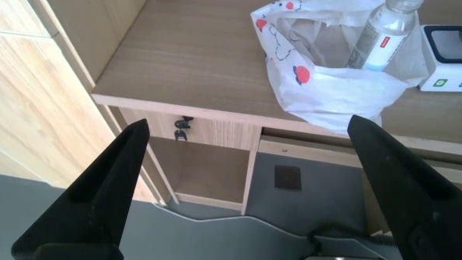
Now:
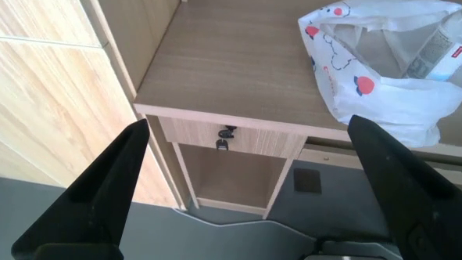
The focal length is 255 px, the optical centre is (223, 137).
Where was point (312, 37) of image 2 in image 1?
[261, 30]
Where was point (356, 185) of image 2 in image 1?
[335, 182]
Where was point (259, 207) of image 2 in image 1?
[236, 203]
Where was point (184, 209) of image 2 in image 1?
[164, 204]
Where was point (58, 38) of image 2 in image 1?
[8, 28]
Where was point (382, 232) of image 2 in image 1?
[360, 229]
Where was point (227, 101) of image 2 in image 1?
[181, 92]
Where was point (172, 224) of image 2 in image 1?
[152, 219]
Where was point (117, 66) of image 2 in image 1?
[71, 56]
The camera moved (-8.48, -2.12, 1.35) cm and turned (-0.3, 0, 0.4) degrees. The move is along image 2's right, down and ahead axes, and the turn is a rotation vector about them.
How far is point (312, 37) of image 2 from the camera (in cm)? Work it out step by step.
In image 1: (261, 30)
Lens distortion: small
Without the rotation = (261, 30) rotated by (0.3, 0, -0.4) degrees = (260, 28)
Parallax in x = 260 - 312 = -52 px
Pixels from centre = 260 - 223 = 37 px
Depth = (focal length * move right - pixels from centre * move ahead) / parallax = (255 * (-8.48) - 37 * 1.35) / (-52) = (-2162.4 - 49.95) / (-52) = -2212.35 / (-52) = 42.5 cm
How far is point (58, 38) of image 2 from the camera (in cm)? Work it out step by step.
In image 1: (8, 28)
Lens distortion: small
Without the rotation = (8, 28) rotated by (0.3, 0, -0.4) degrees = (7, 28)
Parallax in x = 7 - 58 = -51 px
Pixels from centre = 7 - 223 = -216 px
Depth = (focal length * move right - pixels from centre * move ahead) / parallax = (255 * (-8.48) - (-216) * 1.35) / (-51) = (-2162.4 - (-291.6)) / (-51) = -1870.8 / (-51) = 36.7 cm
